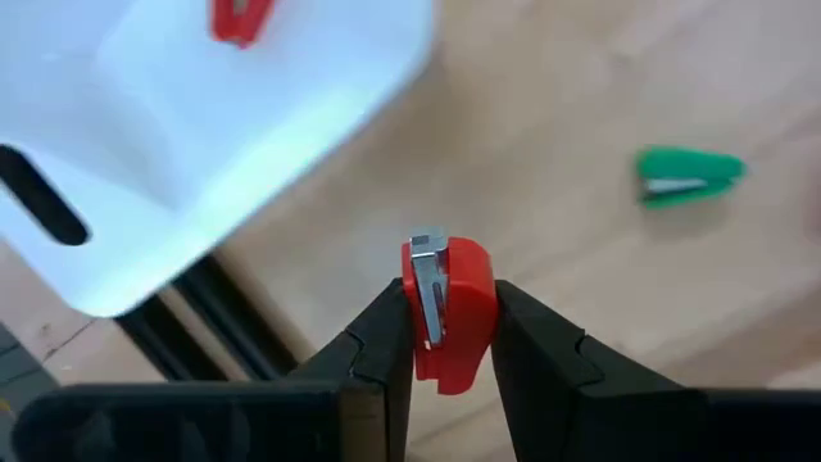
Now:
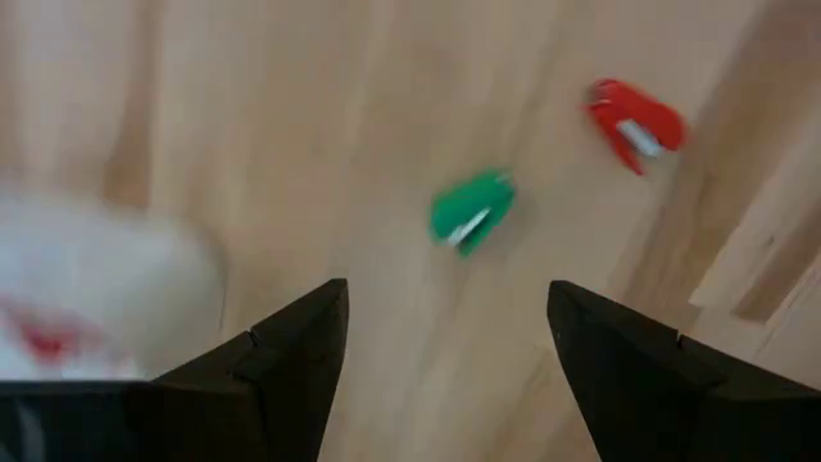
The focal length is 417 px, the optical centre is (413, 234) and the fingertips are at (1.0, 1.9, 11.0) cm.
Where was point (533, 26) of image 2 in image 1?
out of view
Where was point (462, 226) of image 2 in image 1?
[670, 179]
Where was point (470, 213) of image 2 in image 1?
[687, 173]
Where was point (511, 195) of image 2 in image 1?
[729, 182]
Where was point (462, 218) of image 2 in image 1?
[677, 173]
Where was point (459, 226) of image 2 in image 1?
[667, 178]
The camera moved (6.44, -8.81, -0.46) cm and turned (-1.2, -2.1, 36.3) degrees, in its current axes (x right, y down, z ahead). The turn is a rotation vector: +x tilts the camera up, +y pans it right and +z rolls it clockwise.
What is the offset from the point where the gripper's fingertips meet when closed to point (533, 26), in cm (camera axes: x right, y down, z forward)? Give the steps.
In image 1: out of view, so can't triangulate
Estimated depth ≈ 16.8 cm
Right of the camera = (x - centre x) × depth / focal length = (533 - 413) × 16.8 / 417 = 4.8 cm
Down from the camera = (y - centre y) × depth / focal length = (26 - 234) × 16.8 / 417 = -8.4 cm
Offset = (right, down, depth) - fingertips = (4.8, -8.4, 16.8) - (1.0, 1.9, 11.0) = (3.8, -10.3, 5.8) cm
Between the fingers? no
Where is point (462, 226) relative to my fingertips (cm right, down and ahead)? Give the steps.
In image 1: (670, 179)
Lens distortion: small
Corrected for the turn = (670, 179) rotated by (1.2, 2.1, -36.3) degrees = (604, 19)
Disparity in y = 19 - 226 = -207 px
Pixels from centre = 19 - 234 = -215 px
Depth = (focal length × move down - pixels from centre × move ahead) / disparity = (417 × (-8.81) - (-215) × (-0.46)) / (-207) = (-3673.77 - 98.9) / (-207) = -3772.67 / (-207) = 18.2 cm
Right of the camera = (x - centre x) × depth / focal length = (462 - 413) × 18.2 / 417 = 2.1 cm
Down from the camera = (y - centre y) × depth / focal length = (226 - 234) × 18.2 / 417 = -0.3 cm
Offset = (right, down, depth) - fingertips = (2.1, -0.3, 18.2) - (1.0, 1.9, 11.0) = (1.1, -2.2, 7.2) cm
Between the fingers? no
